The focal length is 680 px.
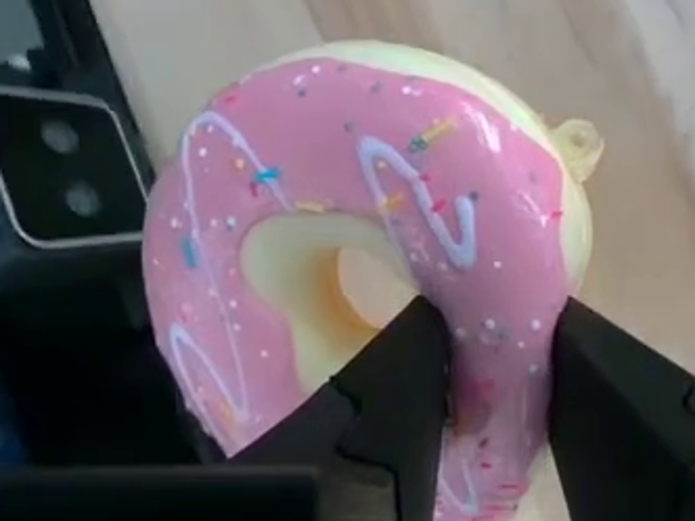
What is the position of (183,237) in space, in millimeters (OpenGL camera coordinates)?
(-27, 4, -118)

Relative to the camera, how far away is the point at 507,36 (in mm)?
165

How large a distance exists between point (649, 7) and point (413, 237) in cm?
10.0

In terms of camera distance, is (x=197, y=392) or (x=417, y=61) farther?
(x=197, y=392)

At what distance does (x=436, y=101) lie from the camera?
0.09 metres

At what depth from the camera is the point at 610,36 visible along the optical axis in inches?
6.11

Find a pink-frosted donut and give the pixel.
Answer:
(371, 270)

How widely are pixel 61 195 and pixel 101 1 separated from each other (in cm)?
7.5

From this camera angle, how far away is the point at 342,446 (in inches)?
2.50

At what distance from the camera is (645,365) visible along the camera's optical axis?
0.08 metres

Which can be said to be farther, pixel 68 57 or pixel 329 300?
pixel 68 57

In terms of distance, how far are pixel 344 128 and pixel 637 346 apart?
49mm

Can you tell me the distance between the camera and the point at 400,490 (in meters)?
0.06

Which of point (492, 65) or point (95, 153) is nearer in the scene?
point (492, 65)

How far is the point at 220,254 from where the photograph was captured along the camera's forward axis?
0.377ft

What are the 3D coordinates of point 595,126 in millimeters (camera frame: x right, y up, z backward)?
(60, 33, -158)

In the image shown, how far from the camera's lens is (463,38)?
17.0cm

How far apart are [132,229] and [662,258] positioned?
137 millimetres
